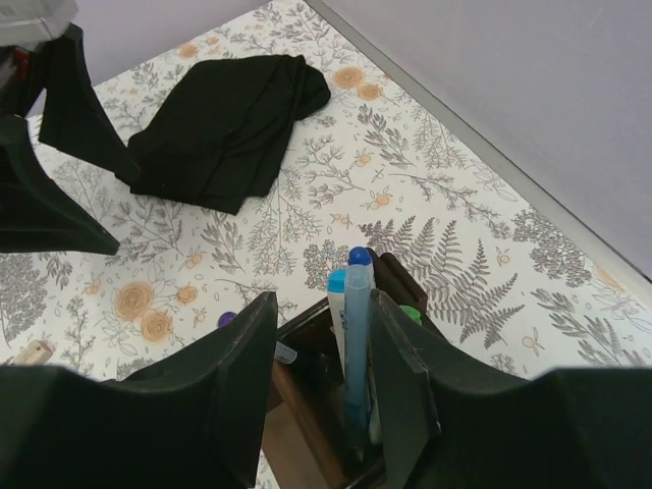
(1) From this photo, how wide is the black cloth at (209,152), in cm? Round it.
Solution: Approximately 23 cm
